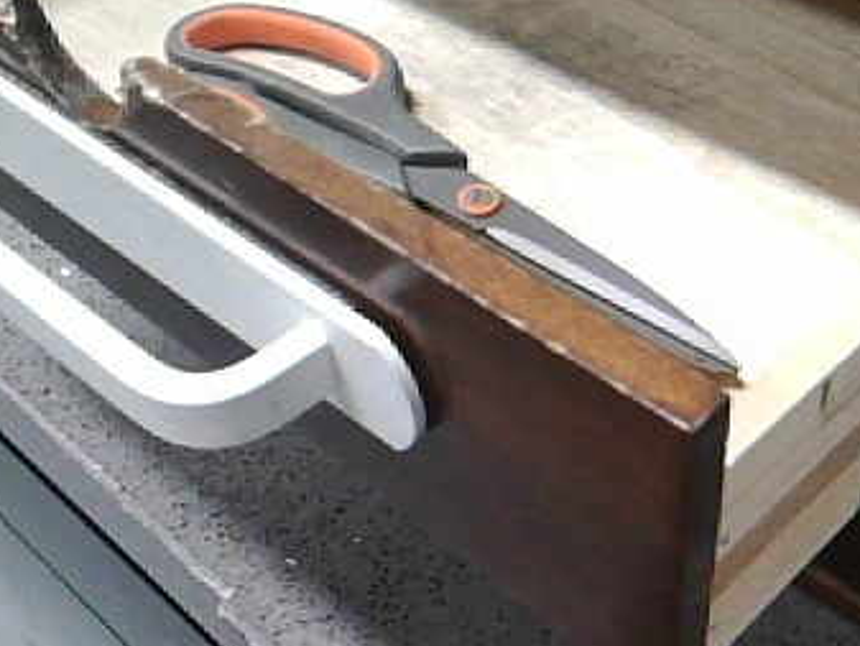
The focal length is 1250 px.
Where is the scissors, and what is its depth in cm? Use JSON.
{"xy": [368, 126], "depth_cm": 32.4}
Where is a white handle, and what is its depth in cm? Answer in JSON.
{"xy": [317, 353], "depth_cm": 22.5}
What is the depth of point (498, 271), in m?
0.195
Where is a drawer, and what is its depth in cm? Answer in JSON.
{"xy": [810, 136], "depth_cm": 33.5}
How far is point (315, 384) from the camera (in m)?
0.229
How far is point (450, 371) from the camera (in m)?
0.210
